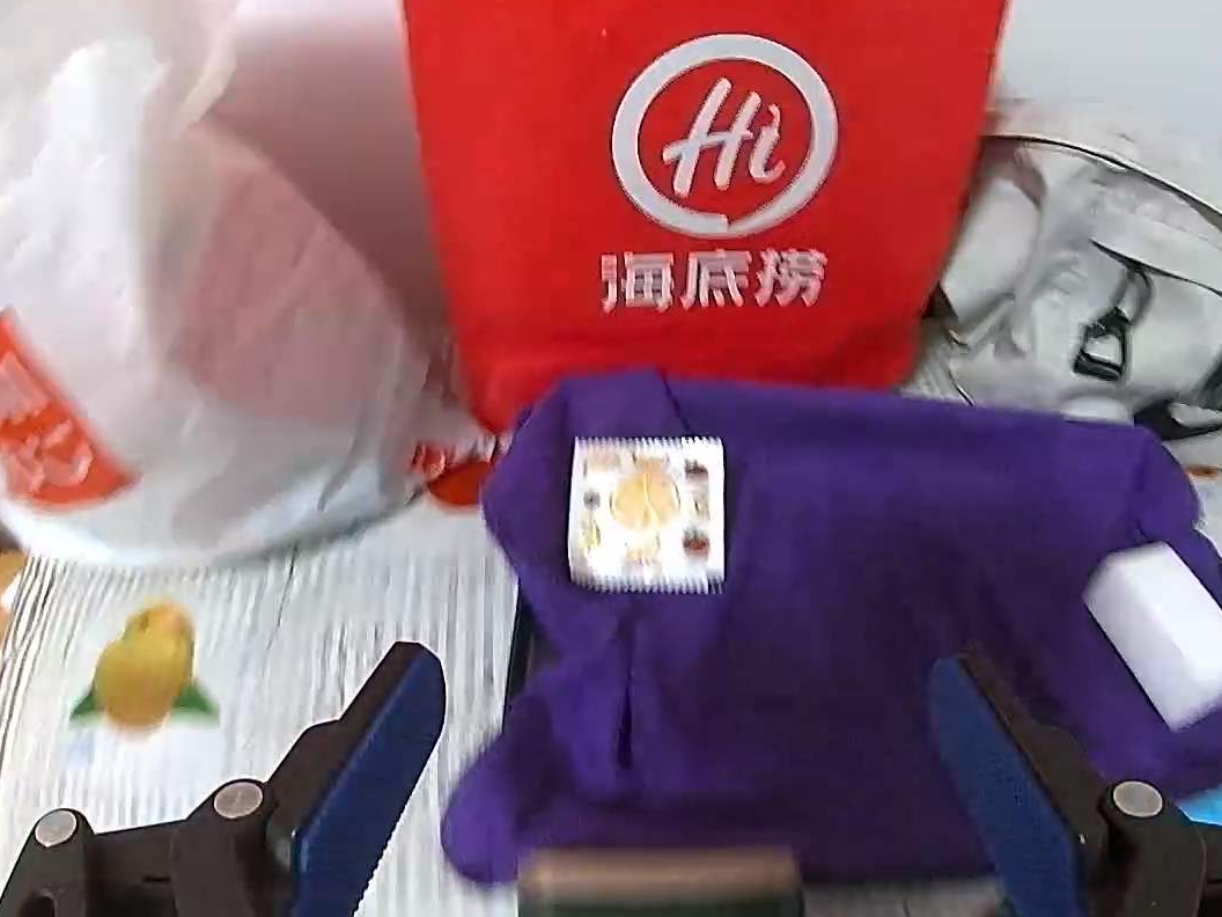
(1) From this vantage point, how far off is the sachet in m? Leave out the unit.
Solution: 0.297
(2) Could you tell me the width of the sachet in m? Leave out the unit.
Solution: 0.065
